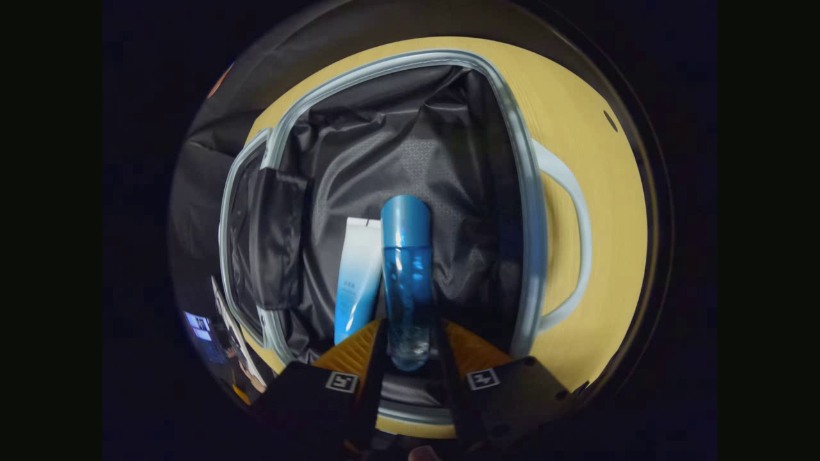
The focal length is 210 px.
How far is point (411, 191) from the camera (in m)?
0.17
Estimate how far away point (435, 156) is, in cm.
16.7
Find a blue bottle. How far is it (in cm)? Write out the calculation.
Location: (405, 269)
Edge pixels: (383, 284), (431, 282)
Size in pixels = √((431 − 383)² + (284 − 282)²) = 48 px
Actual size ≈ 3.4 cm
Distance = focal length × actual size ÷ size in pixels = 210 × 3.4 ÷ 48 = 14.9 cm
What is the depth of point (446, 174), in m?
0.17
